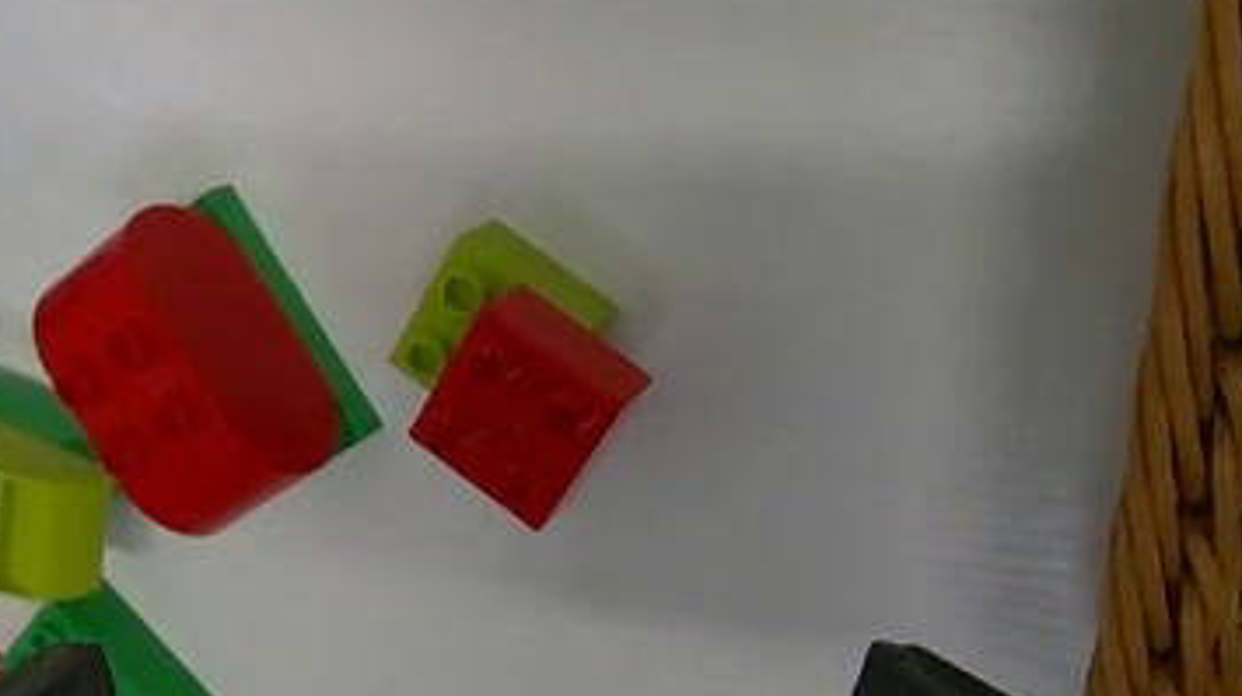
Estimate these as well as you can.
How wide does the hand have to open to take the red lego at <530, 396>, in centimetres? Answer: around 3.0 centimetres
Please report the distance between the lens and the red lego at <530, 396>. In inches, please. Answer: around 9.7 inches
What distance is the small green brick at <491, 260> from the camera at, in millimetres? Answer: around 265 millimetres
